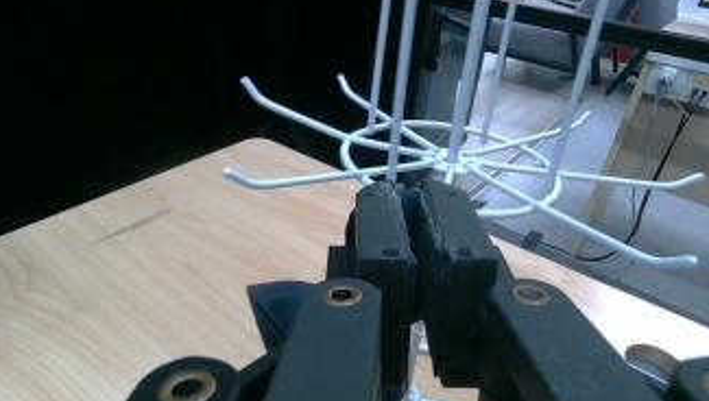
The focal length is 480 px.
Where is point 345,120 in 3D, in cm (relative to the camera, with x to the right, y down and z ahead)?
(-2.6, -24.9, 148.9)

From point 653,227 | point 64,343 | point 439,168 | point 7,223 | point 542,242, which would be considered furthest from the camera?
point 653,227

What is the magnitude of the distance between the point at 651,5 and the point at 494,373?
10.680 feet

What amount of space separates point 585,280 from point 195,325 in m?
0.371

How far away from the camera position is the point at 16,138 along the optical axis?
38.43 inches

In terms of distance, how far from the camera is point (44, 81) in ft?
3.218

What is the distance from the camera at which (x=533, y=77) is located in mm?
3254

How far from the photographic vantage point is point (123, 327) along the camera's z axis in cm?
37.7

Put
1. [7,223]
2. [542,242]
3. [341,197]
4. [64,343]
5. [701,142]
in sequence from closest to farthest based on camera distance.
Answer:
[64,343] < [341,197] < [7,223] < [701,142] < [542,242]

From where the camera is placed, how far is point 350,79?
55.75 inches

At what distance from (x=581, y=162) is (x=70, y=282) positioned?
7.190 ft

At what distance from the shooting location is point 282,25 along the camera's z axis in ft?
4.554

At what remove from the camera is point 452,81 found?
69.53 inches

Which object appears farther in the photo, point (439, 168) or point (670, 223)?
point (670, 223)

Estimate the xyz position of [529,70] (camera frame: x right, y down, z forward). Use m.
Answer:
(1.267, -0.941, 3.386)

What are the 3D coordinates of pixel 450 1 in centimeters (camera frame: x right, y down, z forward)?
(23.5, -48.7, 114.4)

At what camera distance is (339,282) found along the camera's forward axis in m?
0.075

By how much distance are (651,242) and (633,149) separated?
0.533 metres

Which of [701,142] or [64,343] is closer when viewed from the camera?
[64,343]

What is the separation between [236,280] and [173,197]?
0.163m

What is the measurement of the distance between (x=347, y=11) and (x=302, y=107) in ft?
1.143

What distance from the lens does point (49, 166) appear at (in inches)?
41.44

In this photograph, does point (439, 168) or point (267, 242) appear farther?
point (267, 242)
